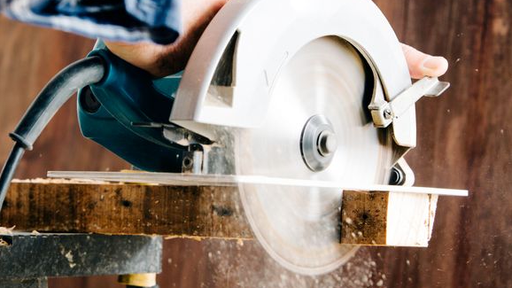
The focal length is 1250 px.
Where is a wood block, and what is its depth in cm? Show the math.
Pixel: (387, 218)
Endpoints: (341, 218), (434, 218)
Size in pixels = 434 − 341 = 93 px
Actual size ≈ 7.6 cm
Depth = focal length × actual size ÷ size in pixels = 1250 × 7.6 ÷ 93 = 102.2 cm
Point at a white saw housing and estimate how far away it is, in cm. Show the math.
Pixel: (273, 45)
Endpoints: (182, 75), (391, 29)
Size in pixels = √((391 − 182)² + (75 − 29)²) = 214 px
Actual size ≈ 17.0 cm
Depth = focal length × actual size ÷ size in pixels = 1250 × 17.0 ÷ 214 = 99.3 cm
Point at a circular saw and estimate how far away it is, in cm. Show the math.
Pixel: (269, 106)
Endpoints: (78, 109), (445, 88)
Size in pixels = √((445 − 78)² + (109 − 88)²) = 368 px
Actual size ≈ 30.4 cm
Depth = focal length × actual size ÷ size in pixels = 1250 × 30.4 ÷ 368 = 103.3 cm
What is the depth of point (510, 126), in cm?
136.6
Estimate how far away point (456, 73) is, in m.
1.420
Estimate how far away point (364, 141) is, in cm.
110.5
